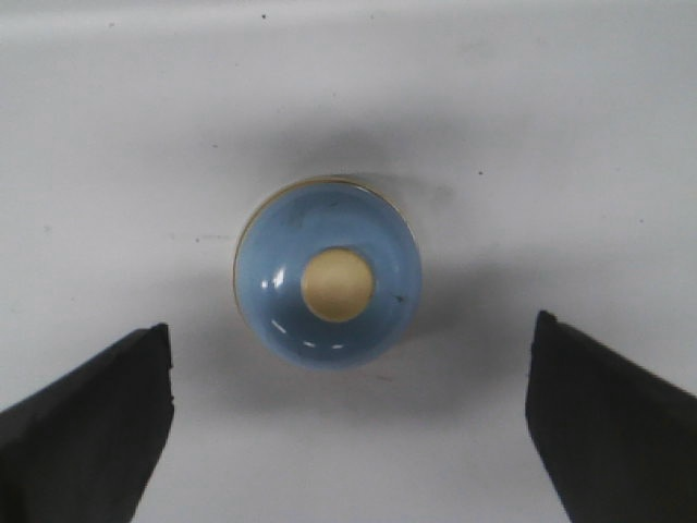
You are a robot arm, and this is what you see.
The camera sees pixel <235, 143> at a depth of 18.9 centimetres.
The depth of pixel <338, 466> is 19.4 centimetres.
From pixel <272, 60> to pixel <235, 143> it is 3.2 centimetres.
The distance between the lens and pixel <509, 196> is 19.9 centimetres.
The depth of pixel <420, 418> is 19.8 centimetres.
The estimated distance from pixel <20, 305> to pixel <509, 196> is 17.6 centimetres.
